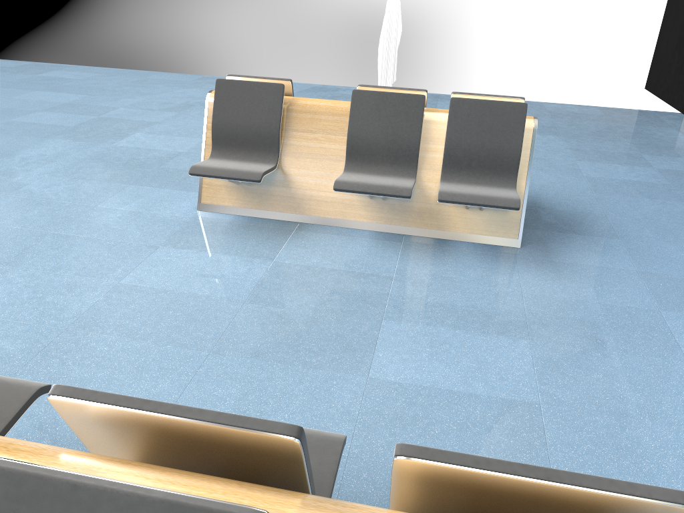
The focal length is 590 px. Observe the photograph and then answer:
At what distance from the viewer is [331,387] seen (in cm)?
254

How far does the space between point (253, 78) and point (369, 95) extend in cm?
89

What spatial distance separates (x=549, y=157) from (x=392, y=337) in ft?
12.4

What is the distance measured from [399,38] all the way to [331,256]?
7.44ft

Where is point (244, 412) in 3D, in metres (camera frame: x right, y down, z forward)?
(-0.39, 0.63, 2.38)

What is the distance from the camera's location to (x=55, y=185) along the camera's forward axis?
15.2 ft

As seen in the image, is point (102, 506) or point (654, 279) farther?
point (654, 279)

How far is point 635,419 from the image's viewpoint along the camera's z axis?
2.44 metres

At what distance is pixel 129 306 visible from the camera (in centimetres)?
306

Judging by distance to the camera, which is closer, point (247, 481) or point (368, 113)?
point (247, 481)

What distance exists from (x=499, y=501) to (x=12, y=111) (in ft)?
23.8

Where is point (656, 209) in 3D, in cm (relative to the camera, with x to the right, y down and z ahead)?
(251, -37, 472)

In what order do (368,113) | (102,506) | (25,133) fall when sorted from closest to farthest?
1. (102,506)
2. (368,113)
3. (25,133)

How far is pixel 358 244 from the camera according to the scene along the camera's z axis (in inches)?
152

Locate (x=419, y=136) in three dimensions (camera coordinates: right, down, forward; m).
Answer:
(0.51, -0.79, 3.91)

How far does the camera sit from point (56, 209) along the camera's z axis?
419 cm

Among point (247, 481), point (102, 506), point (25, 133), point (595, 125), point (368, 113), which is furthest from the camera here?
point (595, 125)

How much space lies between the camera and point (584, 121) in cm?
750

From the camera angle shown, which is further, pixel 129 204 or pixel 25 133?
pixel 25 133

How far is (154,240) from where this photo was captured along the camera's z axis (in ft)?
12.5

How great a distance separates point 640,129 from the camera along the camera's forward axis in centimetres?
722

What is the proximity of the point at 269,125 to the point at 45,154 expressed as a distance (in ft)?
8.23

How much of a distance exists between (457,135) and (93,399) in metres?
3.21
